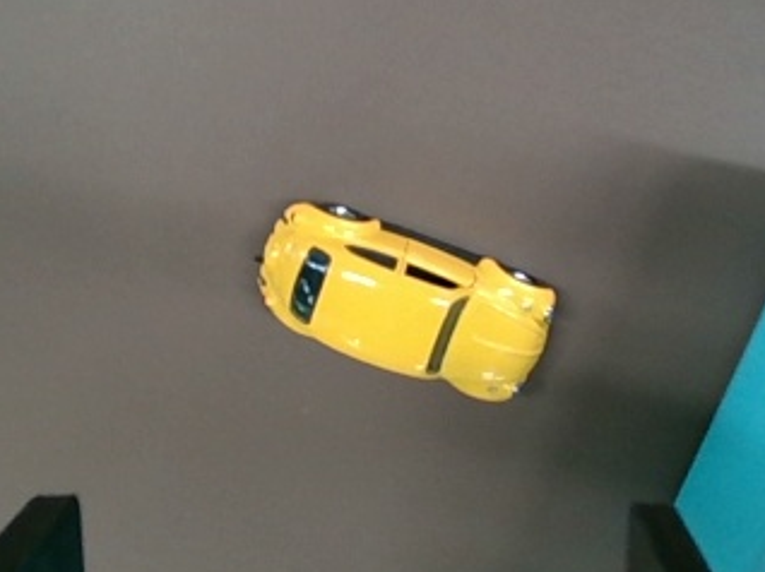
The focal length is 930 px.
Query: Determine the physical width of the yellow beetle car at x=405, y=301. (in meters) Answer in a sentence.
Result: A grasp on the yellow beetle car at x=405, y=301 requires a jaw opening of about 0.05 meters.
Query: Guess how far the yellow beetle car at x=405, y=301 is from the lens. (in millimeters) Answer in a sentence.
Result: From the lens, the yellow beetle car at x=405, y=301 is about 320 millimeters away.
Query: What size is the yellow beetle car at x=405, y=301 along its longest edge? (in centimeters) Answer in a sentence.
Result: In real life, the yellow beetle car at x=405, y=301 is about 11 centimeters long.
